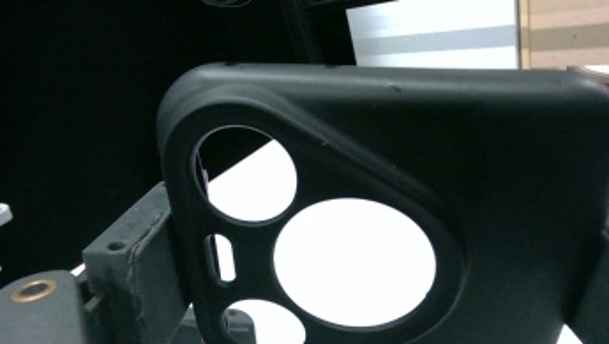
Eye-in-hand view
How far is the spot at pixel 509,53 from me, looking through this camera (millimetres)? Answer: ~1333 millimetres
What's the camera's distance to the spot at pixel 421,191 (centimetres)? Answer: ~6.9 centimetres
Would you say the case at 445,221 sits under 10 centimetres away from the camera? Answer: yes
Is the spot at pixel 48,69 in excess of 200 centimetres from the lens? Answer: no
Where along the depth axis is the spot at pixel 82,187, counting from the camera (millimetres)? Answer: ~1241 millimetres
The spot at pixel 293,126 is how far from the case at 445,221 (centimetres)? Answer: ~3.3 centimetres
